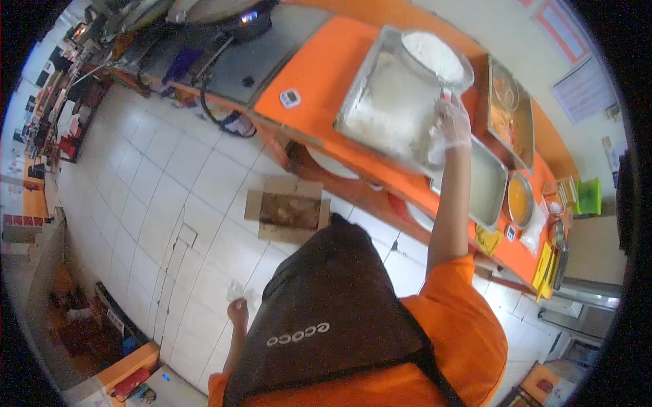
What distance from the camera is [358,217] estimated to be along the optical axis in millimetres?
1510

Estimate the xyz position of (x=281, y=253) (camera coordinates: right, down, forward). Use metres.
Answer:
(-0.240, 0.376, 1.487)

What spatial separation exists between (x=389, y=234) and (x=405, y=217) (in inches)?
7.24

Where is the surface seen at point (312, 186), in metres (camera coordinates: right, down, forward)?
(-0.011, -0.100, 1.307)

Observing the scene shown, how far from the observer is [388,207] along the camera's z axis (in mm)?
1418

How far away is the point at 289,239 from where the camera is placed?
1.233m

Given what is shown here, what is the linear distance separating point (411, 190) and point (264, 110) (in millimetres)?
559

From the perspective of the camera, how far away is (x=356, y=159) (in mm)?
636

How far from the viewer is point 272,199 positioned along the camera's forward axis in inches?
48.94

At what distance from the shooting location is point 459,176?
0.314m

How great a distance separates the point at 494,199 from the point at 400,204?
32.78 inches

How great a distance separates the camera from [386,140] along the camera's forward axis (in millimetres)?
644

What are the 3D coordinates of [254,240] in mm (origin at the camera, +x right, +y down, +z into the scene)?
(-442, 282, 1483)

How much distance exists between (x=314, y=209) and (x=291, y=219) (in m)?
0.148

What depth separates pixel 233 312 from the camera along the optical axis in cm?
59.2

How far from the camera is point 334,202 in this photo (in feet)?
5.028

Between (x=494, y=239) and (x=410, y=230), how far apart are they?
33.33 inches
